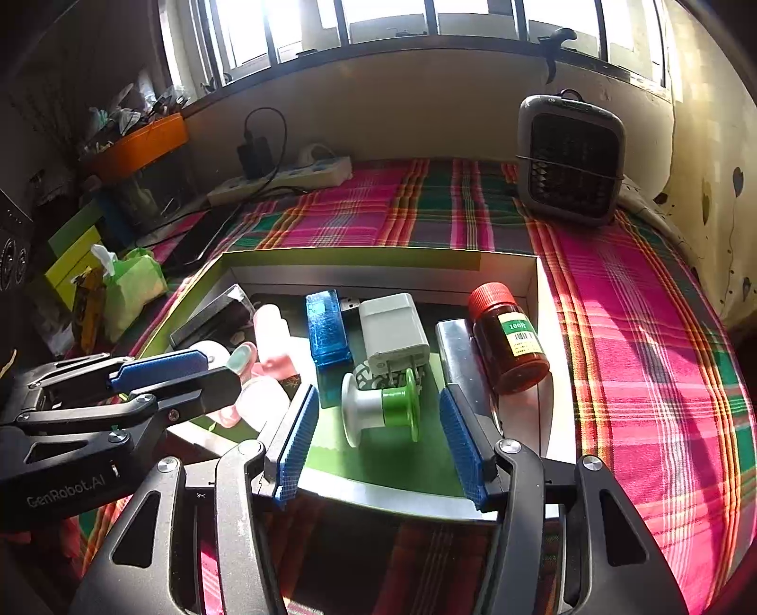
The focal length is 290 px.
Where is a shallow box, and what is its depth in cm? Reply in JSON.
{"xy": [379, 258], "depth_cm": 18.8}
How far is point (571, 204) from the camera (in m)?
0.232
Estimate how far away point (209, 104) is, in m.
0.400
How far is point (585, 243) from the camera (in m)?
0.222
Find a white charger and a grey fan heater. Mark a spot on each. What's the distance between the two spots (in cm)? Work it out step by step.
White charger: at (393, 331), depth ≈ 15.3 cm
Grey fan heater: at (570, 159), depth ≈ 20.5 cm
Gap across the image ≈ 24.2 cm
Depth gap = 20.5 - 15.3 = 5.2 cm
Distance = √(gap across the image² + depth gap²) = √(24.2² + 5.2²) = 24.8 cm
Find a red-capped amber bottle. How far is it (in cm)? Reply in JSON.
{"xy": [509, 336], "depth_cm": 12.6}
